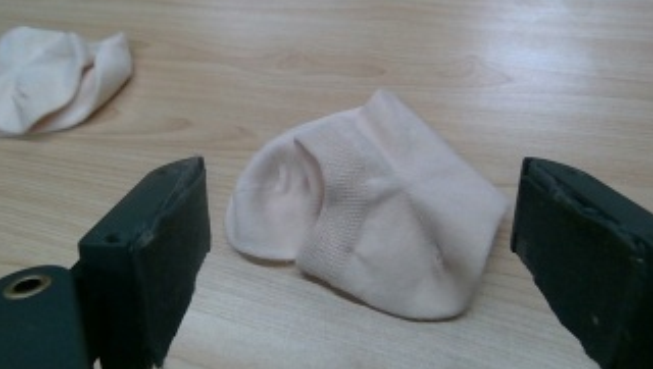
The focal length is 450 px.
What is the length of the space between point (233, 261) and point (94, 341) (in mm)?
123

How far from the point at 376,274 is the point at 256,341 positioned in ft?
0.171

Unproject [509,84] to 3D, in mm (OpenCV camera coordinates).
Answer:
(96, -53, 230)

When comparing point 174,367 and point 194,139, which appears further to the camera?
point 194,139

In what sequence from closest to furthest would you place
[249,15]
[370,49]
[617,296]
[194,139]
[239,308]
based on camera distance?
[617,296] → [239,308] → [194,139] → [370,49] → [249,15]

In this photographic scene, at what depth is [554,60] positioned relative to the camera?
23.6 centimetres

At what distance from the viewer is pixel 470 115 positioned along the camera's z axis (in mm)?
221

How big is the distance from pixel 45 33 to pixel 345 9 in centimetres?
20.4

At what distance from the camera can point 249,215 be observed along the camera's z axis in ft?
0.654

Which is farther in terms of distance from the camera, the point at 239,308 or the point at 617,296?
the point at 239,308

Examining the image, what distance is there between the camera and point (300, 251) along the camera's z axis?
18.3 cm

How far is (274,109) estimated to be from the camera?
0.243 m

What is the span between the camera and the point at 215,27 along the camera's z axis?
0.298 meters

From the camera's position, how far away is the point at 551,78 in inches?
8.99

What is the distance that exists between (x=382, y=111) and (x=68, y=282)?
162mm

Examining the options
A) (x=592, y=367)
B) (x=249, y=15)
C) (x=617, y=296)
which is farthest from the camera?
(x=249, y=15)

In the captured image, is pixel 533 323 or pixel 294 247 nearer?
pixel 533 323

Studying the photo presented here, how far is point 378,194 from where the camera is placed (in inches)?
7.09

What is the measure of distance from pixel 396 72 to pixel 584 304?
0.190m

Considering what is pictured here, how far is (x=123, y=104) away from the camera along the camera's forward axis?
0.860ft

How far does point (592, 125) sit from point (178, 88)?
22.4 cm

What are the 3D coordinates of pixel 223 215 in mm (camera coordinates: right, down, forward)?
(-48, 14, 206)

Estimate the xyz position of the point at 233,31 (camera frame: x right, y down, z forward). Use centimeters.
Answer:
(-6.2, -10.3, 29.2)
